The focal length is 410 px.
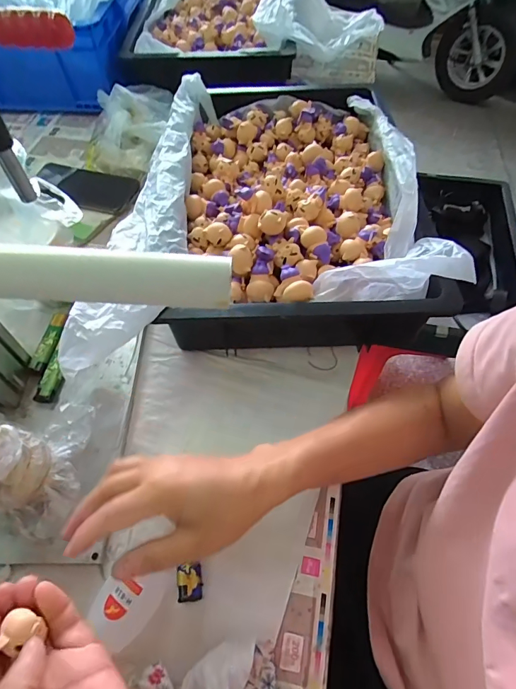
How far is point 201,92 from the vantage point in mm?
629

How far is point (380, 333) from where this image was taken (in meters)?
0.442

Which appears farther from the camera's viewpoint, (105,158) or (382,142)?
(105,158)

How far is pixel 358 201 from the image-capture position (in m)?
0.516

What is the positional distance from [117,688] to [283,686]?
0.453ft

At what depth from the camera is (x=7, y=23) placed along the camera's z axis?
267 millimetres

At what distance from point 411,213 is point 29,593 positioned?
471 mm

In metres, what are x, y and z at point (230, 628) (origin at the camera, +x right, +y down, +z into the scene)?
(-0.022, 0.229, 0.327)

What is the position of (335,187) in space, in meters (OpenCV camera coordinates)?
(0.102, -0.207, 0.533)

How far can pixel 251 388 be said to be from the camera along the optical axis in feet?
1.478

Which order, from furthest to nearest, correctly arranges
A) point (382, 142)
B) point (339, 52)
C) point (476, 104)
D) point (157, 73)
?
point (476, 104) → point (339, 52) → point (157, 73) → point (382, 142)

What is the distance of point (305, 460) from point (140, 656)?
196 mm

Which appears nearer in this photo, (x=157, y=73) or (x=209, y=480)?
(x=209, y=480)

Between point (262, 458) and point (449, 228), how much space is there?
0.777 meters

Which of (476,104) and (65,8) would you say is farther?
(476,104)

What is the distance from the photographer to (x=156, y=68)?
73.2cm

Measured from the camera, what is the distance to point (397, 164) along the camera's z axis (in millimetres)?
500

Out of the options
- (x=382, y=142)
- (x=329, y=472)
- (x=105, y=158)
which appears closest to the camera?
(x=329, y=472)

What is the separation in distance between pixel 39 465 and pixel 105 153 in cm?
51.5

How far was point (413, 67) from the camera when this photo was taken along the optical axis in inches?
80.01

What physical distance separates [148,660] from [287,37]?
90.9cm

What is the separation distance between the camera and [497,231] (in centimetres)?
85.7

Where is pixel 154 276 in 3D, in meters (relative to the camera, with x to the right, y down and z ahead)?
(-0.038, -0.025, 0.150)
